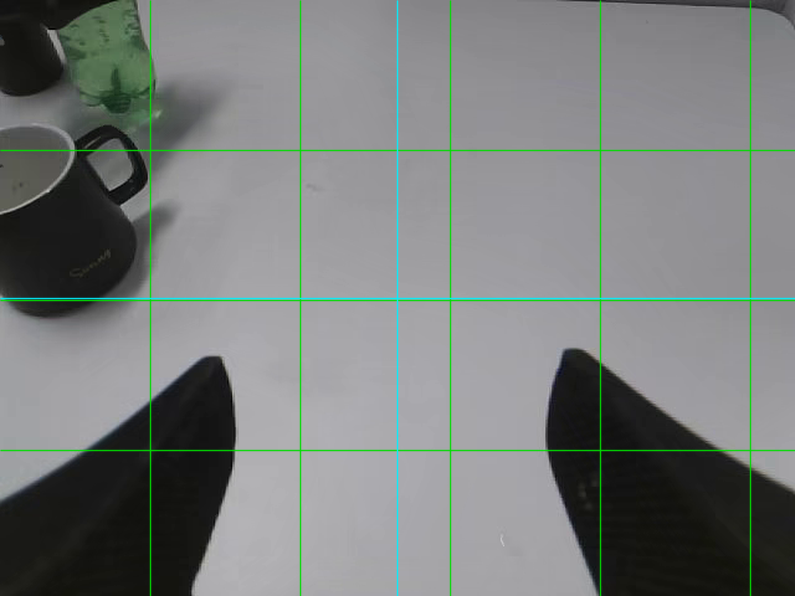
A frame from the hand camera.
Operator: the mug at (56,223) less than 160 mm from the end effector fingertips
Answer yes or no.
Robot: no
